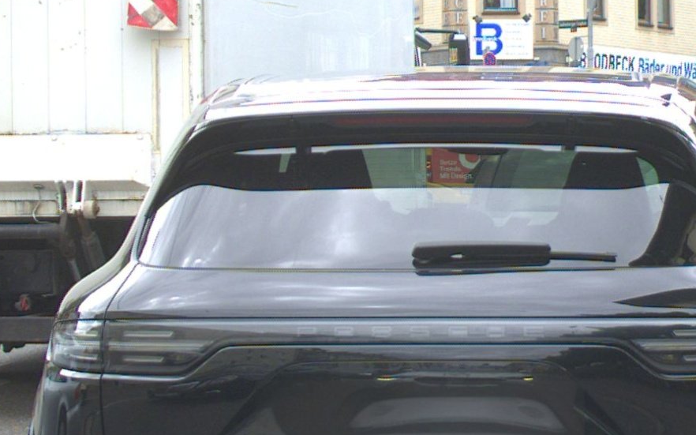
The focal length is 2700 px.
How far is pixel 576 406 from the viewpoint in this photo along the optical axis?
18.7ft

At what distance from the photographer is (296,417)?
5897mm

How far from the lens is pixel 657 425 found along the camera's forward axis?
18.9ft

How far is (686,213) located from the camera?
6031 mm

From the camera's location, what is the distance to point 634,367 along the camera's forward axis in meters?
5.71

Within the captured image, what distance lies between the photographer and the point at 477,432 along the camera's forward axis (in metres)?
5.85

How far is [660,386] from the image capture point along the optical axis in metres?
5.83

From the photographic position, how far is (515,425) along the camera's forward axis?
5732 mm

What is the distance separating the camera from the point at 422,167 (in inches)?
231

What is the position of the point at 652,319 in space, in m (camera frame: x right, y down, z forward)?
(0.66, 0.22, 5.79)

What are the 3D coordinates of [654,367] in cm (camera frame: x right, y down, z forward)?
(65, 32, 572)
